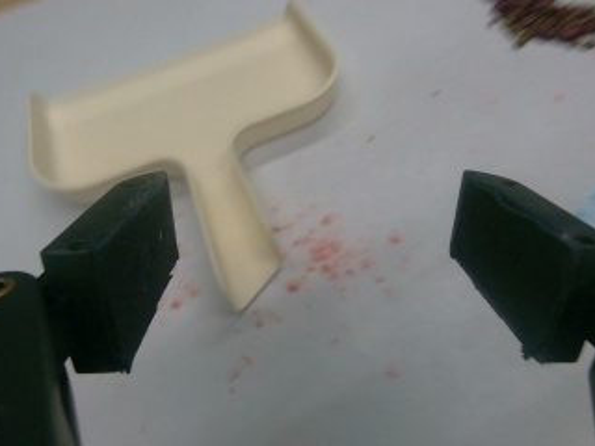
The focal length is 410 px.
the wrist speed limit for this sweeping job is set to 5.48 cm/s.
I want to know how far the point at 77,91 is from the camera. approx. 29.0 centimetres
If I'm looking through this camera, how far away is the point at 536,236? approx. 7.8 centimetres
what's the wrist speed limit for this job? 5.48 cm/s
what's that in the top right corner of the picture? it's a blurry bundle of dark reddish-brown and yellowish bristles or strands, maybe part of a brush.
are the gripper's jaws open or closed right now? the jaws are open, with a wide gap between them.
Judge whether the dustpan at 196,131 lies more than 50 centimetres away from the camera. no
How far is the point at 160,58 from me, looking through this camera? approx. 30.2 centimetres
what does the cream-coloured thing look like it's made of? smooth plastic, by the look of it
